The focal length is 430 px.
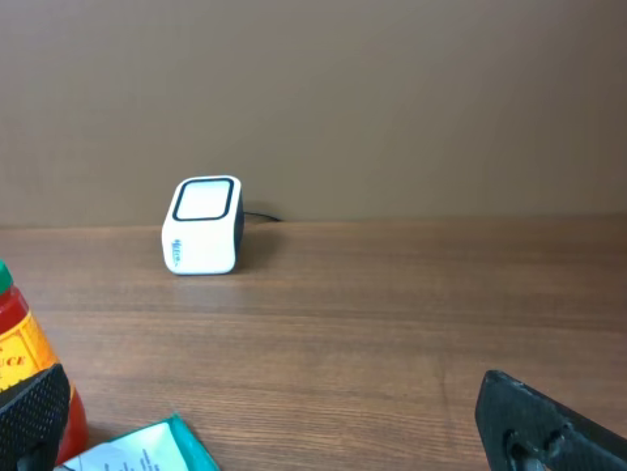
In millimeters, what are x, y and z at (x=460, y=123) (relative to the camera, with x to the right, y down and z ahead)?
(187, -143, 562)

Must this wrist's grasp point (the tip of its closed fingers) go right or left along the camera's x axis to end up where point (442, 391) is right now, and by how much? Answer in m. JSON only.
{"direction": "right", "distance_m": 0.107}

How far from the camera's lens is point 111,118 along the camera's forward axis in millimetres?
586

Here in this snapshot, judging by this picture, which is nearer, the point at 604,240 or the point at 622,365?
the point at 622,365

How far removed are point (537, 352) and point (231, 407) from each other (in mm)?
257

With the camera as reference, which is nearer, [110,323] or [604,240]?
[110,323]

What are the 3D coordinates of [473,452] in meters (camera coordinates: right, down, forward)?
(0.105, 0.143, 0.290)

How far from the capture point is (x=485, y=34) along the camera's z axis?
513 millimetres

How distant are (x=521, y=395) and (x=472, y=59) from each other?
527mm

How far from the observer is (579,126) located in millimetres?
556

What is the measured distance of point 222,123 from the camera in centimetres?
58.1

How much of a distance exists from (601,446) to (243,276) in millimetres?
458

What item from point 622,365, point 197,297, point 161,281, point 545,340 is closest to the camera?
point 622,365

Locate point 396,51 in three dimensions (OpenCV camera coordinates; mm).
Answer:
(100, -224, 527)

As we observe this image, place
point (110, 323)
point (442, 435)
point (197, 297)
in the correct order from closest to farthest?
point (442, 435) → point (110, 323) → point (197, 297)

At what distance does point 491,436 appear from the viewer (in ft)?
0.30

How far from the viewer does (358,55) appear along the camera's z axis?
53.2cm

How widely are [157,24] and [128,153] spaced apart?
0.19m

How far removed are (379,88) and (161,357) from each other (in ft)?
1.34

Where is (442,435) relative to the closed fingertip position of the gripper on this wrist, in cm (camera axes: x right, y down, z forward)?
(9.7, 10.3, 20.7)

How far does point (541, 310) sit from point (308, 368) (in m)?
0.23

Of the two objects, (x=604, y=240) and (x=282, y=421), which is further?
(x=604, y=240)

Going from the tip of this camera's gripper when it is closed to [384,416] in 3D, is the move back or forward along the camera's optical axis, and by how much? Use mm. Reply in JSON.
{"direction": "forward", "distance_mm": 222}

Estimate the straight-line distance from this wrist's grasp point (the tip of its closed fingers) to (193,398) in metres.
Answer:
0.27

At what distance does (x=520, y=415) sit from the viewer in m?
0.08

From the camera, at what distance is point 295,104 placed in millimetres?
563

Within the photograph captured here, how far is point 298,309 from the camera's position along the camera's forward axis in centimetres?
44.0
